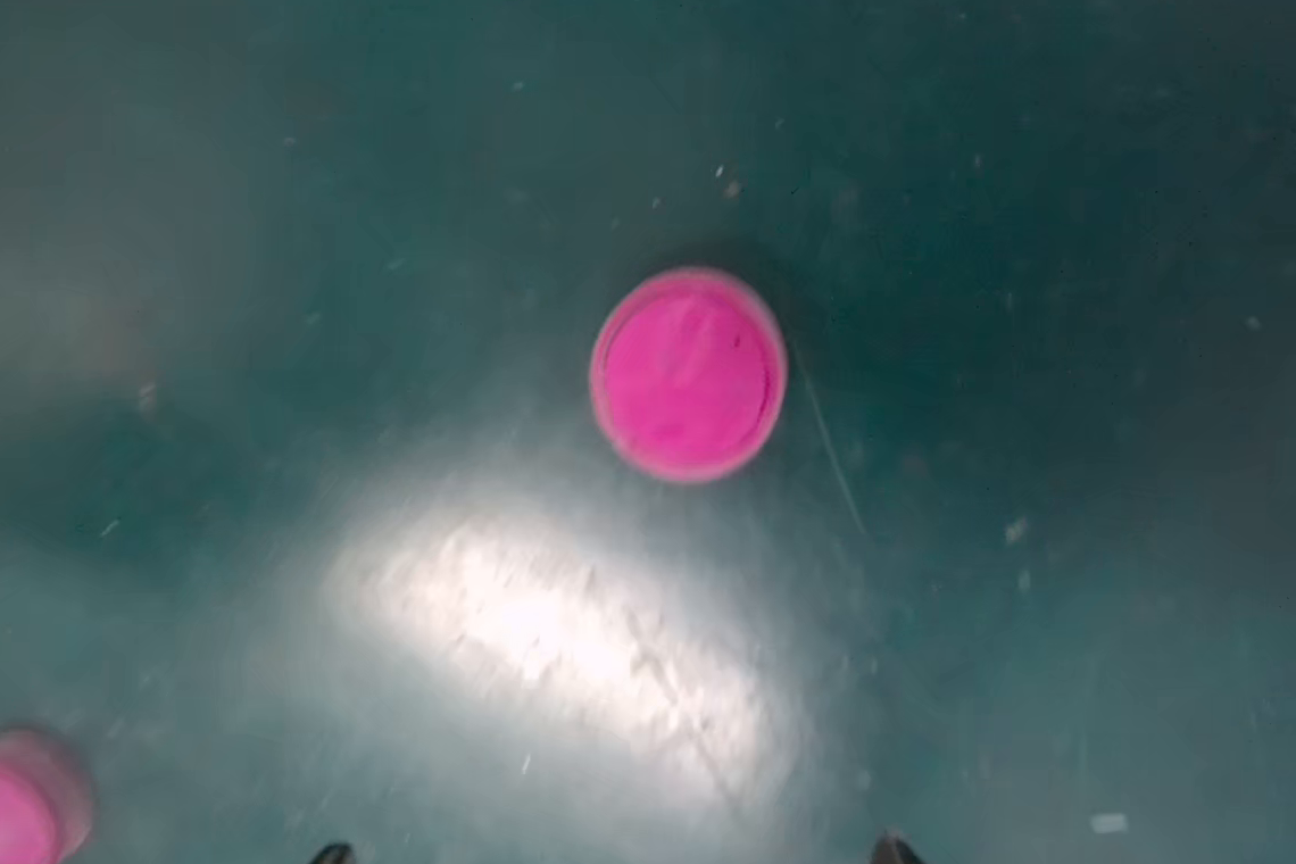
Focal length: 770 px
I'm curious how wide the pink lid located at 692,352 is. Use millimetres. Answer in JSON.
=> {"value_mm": 33}
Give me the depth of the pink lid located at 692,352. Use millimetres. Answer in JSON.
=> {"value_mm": 127}
